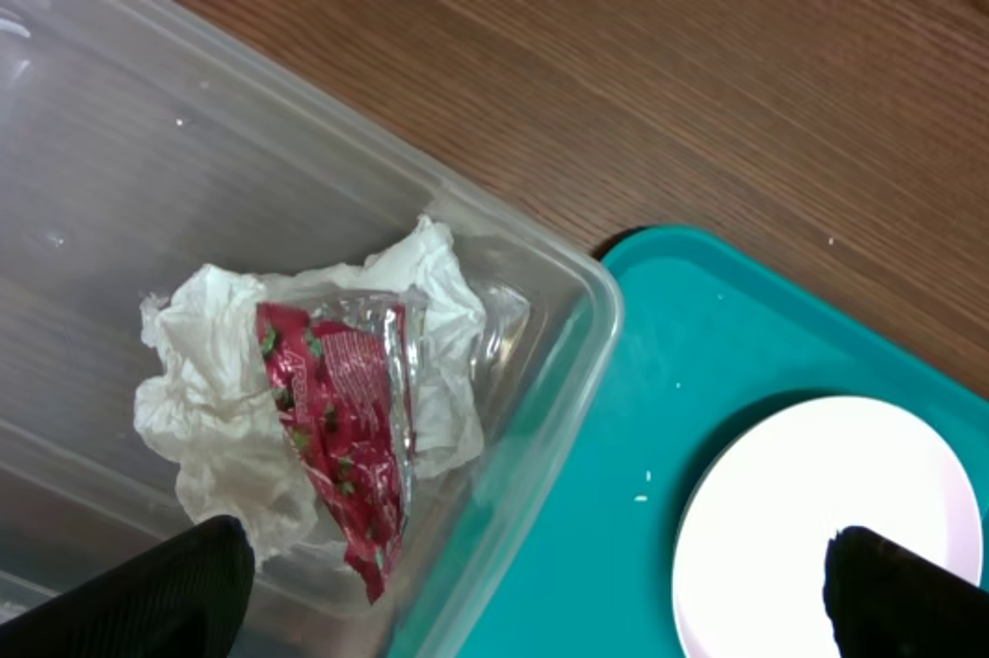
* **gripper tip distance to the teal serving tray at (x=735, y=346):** 26 cm
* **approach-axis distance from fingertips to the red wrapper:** 14 cm
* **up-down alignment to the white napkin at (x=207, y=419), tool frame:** down 7 cm
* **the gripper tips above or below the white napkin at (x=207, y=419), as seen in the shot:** below
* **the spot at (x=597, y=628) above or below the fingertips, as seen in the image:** below
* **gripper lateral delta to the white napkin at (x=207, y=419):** left 14 cm
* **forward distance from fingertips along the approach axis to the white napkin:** 14 cm
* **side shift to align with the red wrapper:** left 8 cm
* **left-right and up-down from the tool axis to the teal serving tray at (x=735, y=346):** right 11 cm and down 8 cm
